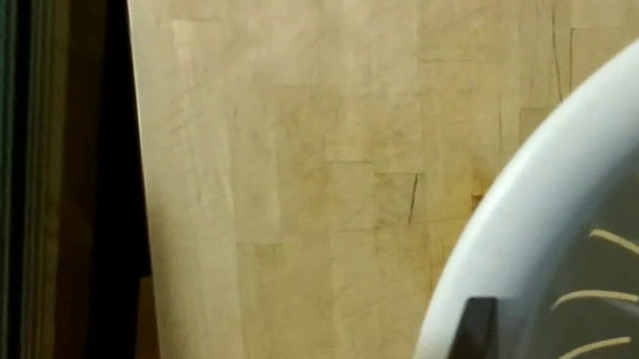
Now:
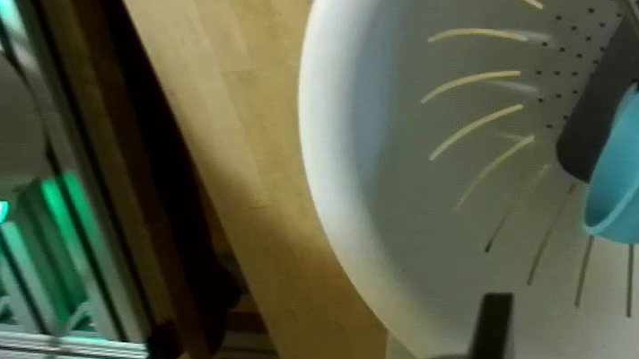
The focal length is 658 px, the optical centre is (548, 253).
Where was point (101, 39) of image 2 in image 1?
[83, 186]
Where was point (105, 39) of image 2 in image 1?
[87, 187]
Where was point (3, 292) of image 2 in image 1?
out of view
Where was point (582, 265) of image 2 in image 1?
out of view
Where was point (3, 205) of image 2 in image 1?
out of view
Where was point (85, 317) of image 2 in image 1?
out of view
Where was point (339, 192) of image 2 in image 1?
out of view
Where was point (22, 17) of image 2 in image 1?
out of view
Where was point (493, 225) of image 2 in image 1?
out of view
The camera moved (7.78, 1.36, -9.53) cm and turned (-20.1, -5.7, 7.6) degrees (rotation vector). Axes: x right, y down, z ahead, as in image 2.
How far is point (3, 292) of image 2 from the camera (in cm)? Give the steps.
In image 1: out of view, so can't triangulate
Estimated depth ≈ 58.1 cm
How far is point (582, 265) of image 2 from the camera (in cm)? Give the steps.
In image 1: out of view, so can't triangulate
Estimated depth ≈ 36.8 cm
